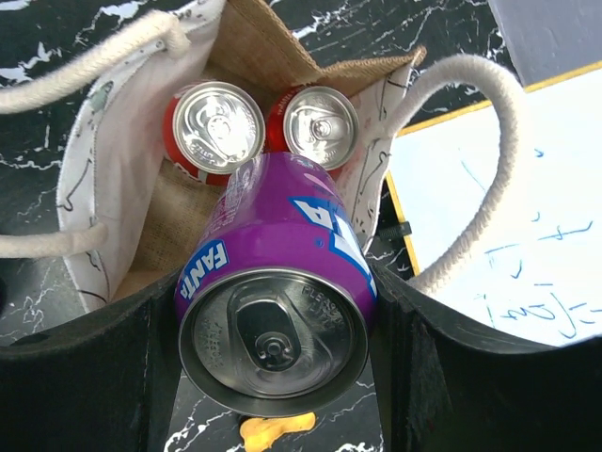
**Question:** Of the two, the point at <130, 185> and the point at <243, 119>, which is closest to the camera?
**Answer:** The point at <243, 119>.

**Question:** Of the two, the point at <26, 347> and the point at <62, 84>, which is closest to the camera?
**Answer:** The point at <26, 347>.

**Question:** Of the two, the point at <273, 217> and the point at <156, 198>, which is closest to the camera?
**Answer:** The point at <273, 217>.

